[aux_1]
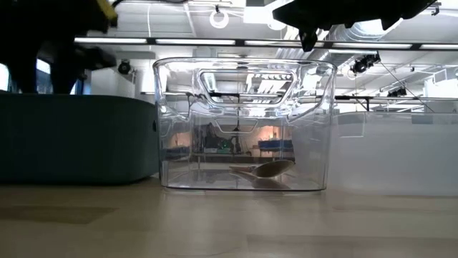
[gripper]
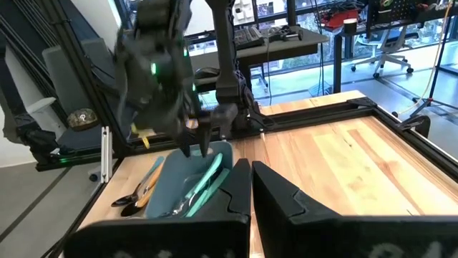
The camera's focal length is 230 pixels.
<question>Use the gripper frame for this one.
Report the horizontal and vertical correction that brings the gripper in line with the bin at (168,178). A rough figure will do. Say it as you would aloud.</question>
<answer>left one hundred forty-three millimetres, down two hundred three millimetres</answer>
